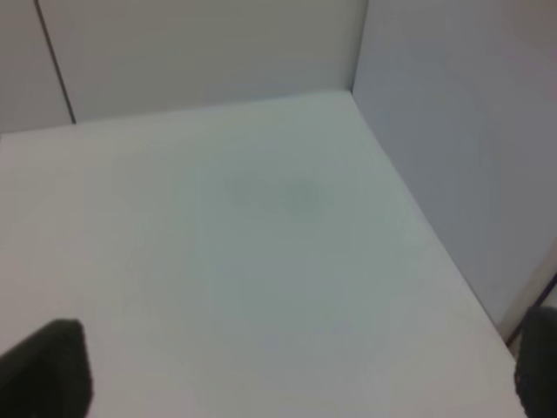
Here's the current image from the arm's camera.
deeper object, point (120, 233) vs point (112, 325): Point (120, 233)
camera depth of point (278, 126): 74 cm
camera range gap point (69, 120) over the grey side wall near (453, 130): 16 cm
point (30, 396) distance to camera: 10 cm
